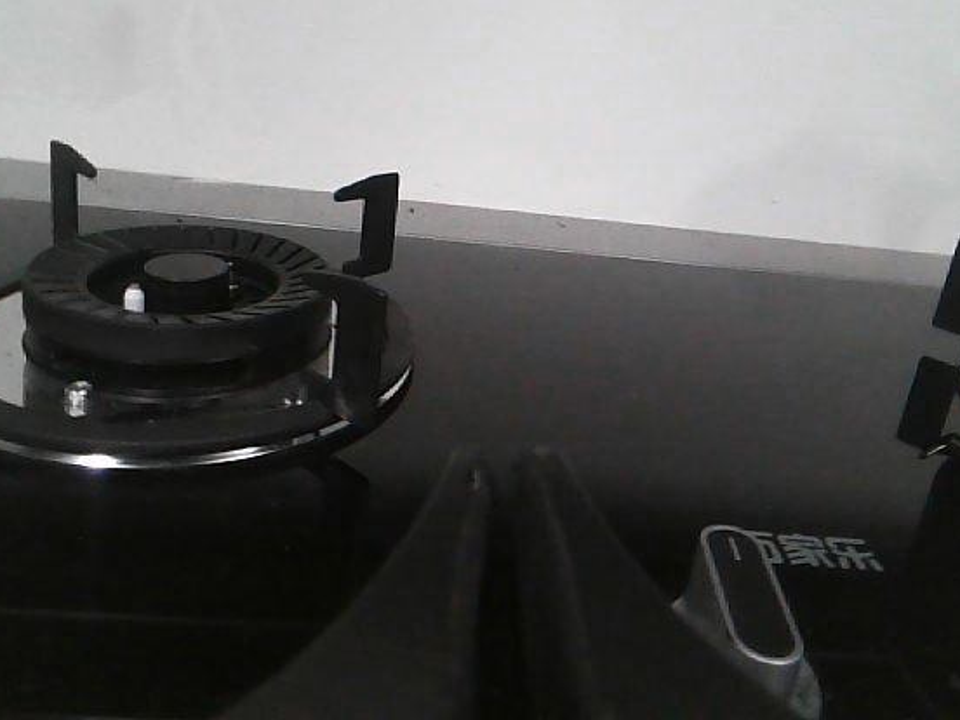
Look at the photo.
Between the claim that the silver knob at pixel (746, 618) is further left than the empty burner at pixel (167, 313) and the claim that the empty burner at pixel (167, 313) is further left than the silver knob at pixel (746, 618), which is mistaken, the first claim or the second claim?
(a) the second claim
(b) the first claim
b

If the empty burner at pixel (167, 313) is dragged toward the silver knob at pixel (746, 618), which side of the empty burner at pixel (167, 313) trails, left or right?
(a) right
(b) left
b

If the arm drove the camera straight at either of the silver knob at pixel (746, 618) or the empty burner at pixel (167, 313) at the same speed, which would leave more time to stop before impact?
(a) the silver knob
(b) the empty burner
b

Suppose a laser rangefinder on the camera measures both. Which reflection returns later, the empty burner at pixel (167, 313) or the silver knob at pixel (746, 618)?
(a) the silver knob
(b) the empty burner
b

